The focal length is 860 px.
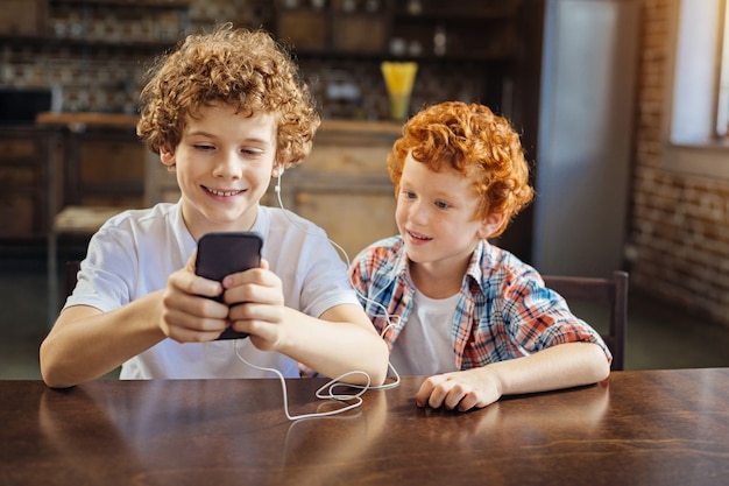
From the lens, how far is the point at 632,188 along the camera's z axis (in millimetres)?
5523

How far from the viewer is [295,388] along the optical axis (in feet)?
3.60

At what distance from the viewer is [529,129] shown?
5.63 m

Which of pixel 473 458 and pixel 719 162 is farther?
pixel 719 162

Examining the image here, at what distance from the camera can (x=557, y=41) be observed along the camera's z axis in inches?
211

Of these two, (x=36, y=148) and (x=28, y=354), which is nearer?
(x=28, y=354)

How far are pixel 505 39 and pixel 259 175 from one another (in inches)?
224

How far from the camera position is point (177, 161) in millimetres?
1252

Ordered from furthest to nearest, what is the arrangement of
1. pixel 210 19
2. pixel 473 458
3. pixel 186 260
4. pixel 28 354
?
pixel 210 19 → pixel 28 354 → pixel 186 260 → pixel 473 458

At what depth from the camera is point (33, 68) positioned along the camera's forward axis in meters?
6.54

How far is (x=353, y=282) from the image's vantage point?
1590 mm

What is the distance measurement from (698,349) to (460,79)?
3.70 m

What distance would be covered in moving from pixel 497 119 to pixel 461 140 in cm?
13

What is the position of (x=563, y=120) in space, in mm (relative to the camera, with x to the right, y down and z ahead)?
(1243, -766, 5387)

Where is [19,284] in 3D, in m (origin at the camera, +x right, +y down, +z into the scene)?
(-2.07, 0.25, 5.15)

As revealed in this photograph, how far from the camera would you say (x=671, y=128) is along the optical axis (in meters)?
4.98

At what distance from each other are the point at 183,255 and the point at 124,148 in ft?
16.2

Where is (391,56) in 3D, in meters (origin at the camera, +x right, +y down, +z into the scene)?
(0.21, -1.45, 6.70)

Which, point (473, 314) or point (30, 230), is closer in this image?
point (473, 314)

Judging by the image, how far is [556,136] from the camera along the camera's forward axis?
17.7 ft

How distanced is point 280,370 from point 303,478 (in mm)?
522

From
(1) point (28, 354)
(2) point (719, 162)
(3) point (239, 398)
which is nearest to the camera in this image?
(3) point (239, 398)

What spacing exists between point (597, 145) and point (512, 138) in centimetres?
415
